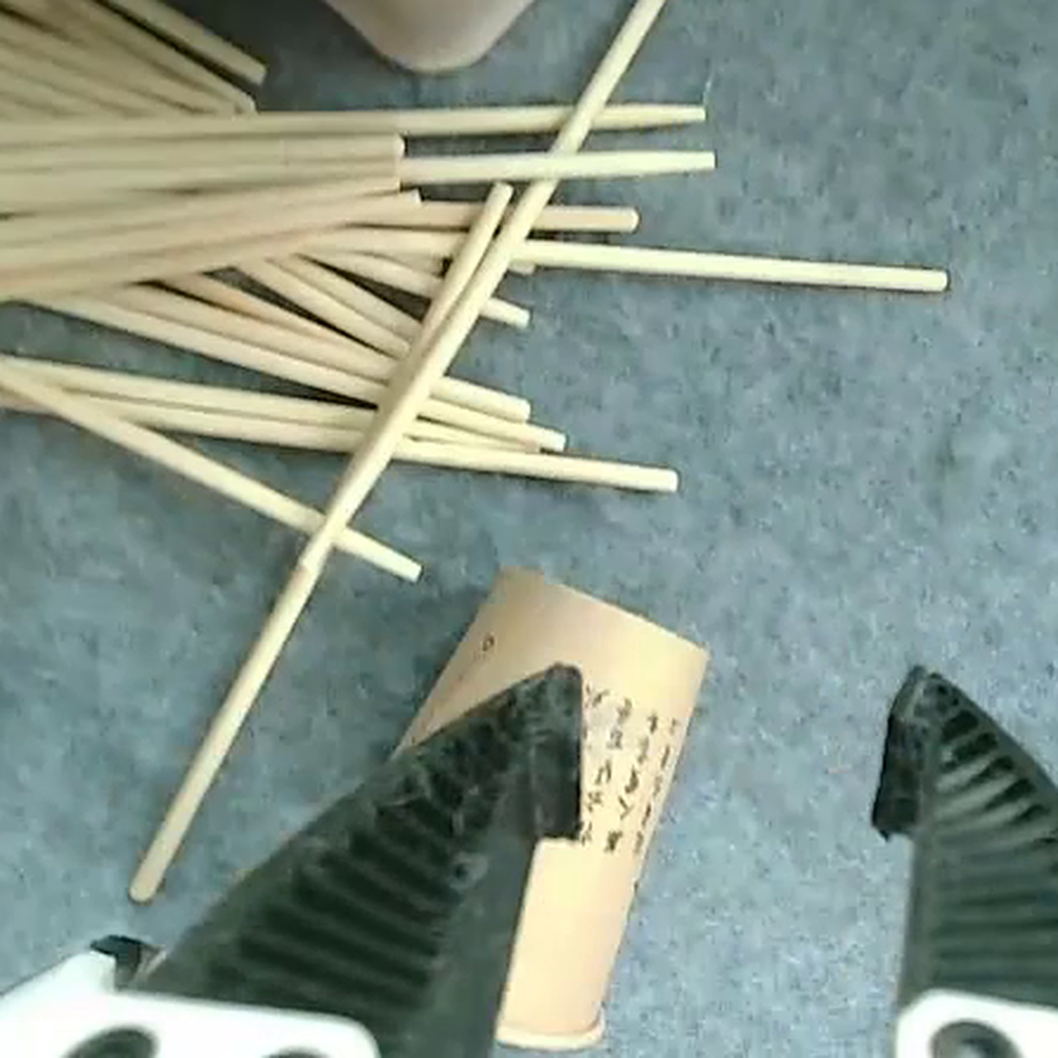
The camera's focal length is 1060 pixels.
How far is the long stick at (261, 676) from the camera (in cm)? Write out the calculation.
True size ≈ 16.0 cm
Edge pixels: (144, 901), (458, 304)
Size in pixels = √((458 - 144)² + (901 - 304)²) = 675 px
Distance from the camera = focal length × true size / size in pixels = 1060 × 16.0 / 675 = 25.1 cm
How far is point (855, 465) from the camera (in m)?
0.29
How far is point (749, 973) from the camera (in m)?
0.29
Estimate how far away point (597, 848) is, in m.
0.22
